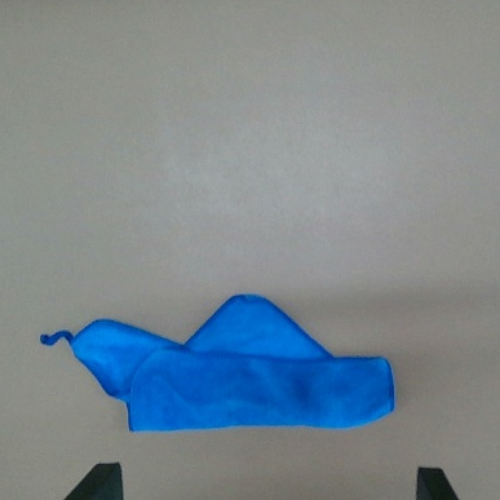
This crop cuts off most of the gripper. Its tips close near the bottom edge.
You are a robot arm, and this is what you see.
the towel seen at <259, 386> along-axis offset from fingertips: 37.2 cm
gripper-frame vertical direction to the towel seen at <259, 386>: Down
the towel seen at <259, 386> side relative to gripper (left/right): Left
